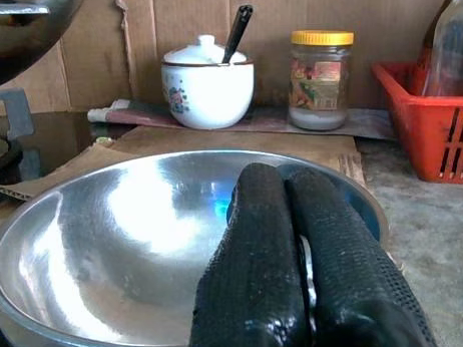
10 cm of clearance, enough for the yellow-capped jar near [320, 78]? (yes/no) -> yes
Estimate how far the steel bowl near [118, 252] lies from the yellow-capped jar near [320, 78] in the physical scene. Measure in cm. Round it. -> 34 cm
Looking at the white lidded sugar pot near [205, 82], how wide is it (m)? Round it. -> 0.11 m
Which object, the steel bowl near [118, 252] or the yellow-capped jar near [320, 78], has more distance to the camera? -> the yellow-capped jar
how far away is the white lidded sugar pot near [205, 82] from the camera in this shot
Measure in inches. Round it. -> 19 in
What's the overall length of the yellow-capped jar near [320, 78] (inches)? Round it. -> 5 in
